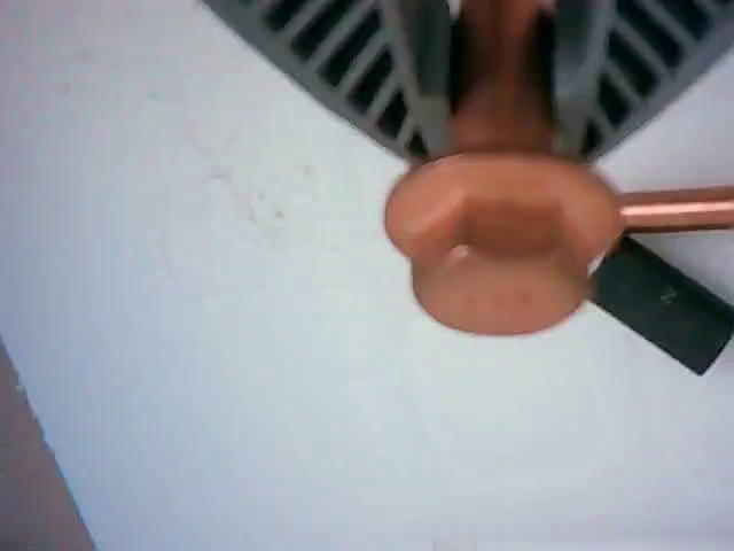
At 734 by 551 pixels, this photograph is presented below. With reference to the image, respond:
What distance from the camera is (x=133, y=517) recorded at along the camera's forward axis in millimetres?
223

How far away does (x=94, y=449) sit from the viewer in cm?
22.8

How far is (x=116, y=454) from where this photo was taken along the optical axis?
23.0 cm

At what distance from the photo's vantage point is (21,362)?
23.3 cm

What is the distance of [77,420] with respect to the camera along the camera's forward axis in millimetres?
231

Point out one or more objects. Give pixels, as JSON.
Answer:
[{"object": "bolt", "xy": [505, 241]}]

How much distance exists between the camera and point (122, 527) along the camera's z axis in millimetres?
221

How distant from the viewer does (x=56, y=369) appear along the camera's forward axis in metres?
0.236
